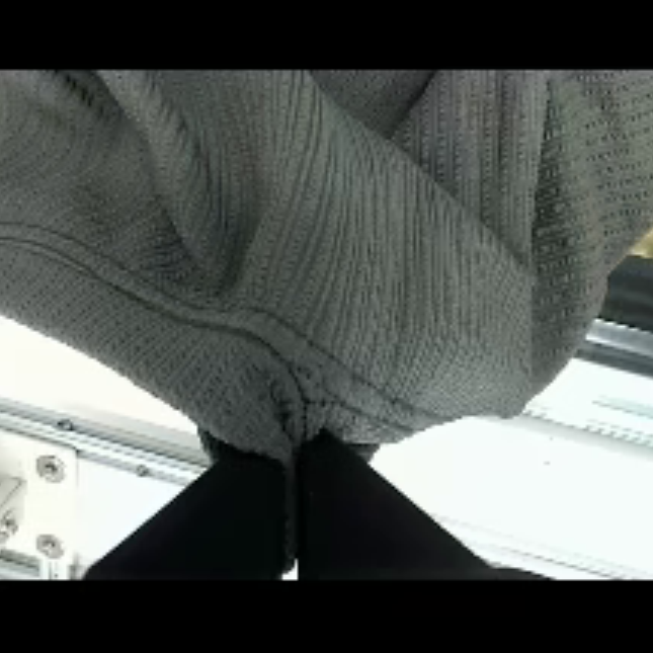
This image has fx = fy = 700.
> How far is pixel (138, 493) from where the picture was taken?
17.7 in
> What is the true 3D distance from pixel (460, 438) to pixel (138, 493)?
8.4 in
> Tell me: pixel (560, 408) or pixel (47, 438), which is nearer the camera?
pixel (560, 408)
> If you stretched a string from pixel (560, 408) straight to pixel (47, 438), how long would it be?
12.4 in
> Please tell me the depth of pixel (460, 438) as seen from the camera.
15.5 in
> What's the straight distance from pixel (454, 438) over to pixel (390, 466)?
1.6 in
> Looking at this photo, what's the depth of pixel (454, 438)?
15.6 in
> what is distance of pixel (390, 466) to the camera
16.0 in
